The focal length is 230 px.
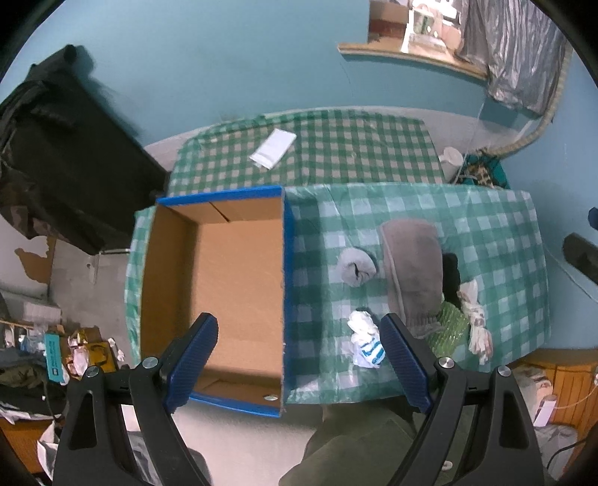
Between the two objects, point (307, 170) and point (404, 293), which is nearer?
point (404, 293)

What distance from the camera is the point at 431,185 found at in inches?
15.67

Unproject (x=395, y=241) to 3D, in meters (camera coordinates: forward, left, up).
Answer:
(0.350, -0.160, 0.017)

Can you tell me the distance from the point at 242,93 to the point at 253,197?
2.306ft

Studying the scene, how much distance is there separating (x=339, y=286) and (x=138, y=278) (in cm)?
41.9

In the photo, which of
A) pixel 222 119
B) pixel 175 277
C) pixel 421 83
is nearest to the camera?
pixel 175 277

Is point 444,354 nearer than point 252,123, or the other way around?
point 444,354

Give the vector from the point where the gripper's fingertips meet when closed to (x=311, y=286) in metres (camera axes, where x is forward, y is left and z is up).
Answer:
(0.246, -0.022, -0.022)

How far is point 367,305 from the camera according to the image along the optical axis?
14.05 inches

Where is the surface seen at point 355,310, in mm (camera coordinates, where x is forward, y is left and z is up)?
(357, -95, -95)

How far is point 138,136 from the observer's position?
2.772 feet

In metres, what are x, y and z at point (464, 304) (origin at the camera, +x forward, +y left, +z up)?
(0.304, -0.282, -0.089)

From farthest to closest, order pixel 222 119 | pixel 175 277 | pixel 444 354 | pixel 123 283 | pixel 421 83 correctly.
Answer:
pixel 123 283 > pixel 222 119 > pixel 421 83 > pixel 175 277 > pixel 444 354

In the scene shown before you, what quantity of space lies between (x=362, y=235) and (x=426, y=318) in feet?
0.587

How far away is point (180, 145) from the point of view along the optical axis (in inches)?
38.67

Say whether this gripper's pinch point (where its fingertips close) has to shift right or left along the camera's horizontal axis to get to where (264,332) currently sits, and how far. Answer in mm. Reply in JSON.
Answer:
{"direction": "left", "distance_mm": 56}

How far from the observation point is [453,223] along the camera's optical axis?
1.224ft

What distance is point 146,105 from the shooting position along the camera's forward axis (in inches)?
26.61

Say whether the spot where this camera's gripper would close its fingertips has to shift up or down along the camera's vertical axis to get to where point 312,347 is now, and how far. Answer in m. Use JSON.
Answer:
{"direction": "down", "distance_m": 0.120}

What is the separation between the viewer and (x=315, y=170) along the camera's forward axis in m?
0.804

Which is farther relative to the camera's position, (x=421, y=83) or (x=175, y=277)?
(x=421, y=83)

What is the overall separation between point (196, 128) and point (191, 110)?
12.1 cm

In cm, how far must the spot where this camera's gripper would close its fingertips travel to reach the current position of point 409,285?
24.6

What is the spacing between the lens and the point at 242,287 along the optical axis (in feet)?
1.270

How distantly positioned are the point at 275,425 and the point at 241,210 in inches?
24.67

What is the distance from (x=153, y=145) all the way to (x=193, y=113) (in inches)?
13.35

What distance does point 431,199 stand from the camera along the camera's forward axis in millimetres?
391
